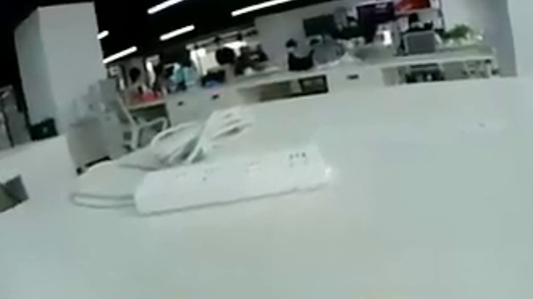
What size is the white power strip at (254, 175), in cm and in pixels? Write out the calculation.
Actual size ≈ 20.2 cm
Edge pixels: (135, 195), (325, 164)
Apparent size = √((325 − 135)² + (195 − 164)²) = 193 px
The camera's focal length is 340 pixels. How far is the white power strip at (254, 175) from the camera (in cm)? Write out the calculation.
Depth = focal length × actual size ÷ apparent size = 340 × 20.2 ÷ 193 = 35.6 cm
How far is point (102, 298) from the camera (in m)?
0.211
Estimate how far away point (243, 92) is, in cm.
283.4
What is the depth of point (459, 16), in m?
4.160
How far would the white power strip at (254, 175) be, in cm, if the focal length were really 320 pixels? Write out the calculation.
Depth = focal length × actual size ÷ apparent size = 320 × 20.2 ÷ 193 = 33.5 cm
